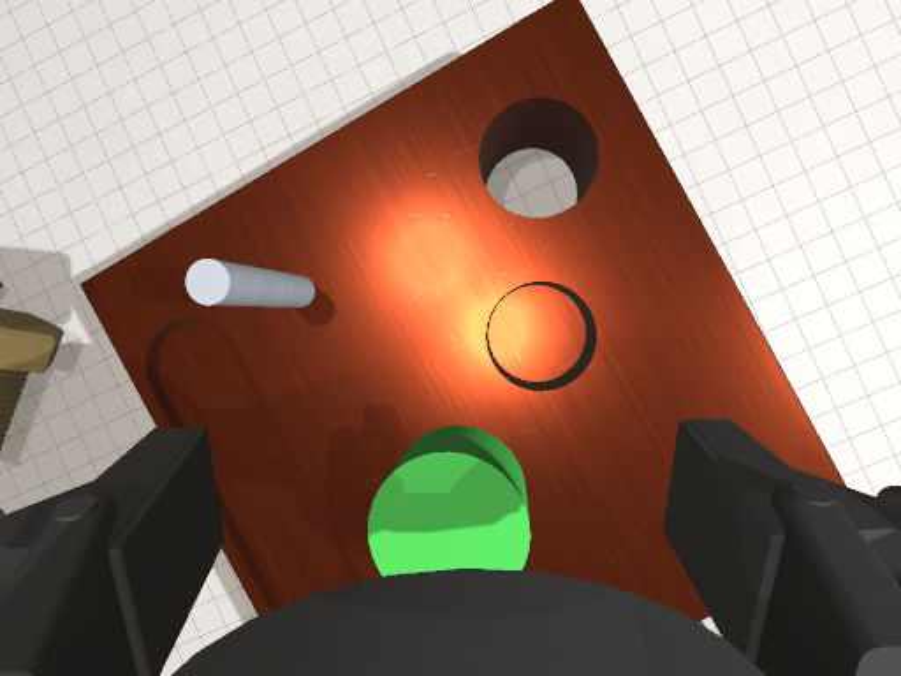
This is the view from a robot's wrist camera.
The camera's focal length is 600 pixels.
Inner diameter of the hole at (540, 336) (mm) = 34mm
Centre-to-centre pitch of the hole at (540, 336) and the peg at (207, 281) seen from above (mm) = 79mm
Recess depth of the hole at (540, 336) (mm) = 26mm
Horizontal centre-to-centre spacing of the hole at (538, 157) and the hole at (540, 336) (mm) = 55mm
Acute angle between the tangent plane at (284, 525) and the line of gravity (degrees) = 90 degrees
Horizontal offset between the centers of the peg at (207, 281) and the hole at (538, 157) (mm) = 87mm
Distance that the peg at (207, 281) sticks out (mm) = 59mm
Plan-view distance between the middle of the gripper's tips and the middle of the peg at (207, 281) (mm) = 67mm
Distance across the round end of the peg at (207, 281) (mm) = 10mm
